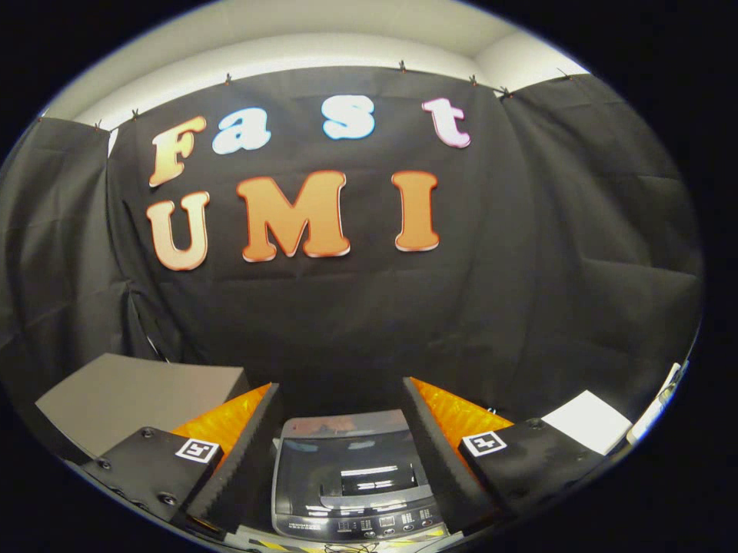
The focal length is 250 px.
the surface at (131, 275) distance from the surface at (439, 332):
141.5 cm
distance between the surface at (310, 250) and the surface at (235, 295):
35.1 cm
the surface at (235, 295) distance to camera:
84.7 cm
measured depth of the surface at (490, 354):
97.9 cm
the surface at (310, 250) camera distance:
83.4 cm
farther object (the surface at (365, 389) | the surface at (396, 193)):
The surface at (365, 389)
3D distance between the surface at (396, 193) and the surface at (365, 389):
88.7 cm
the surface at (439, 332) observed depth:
94.7 cm
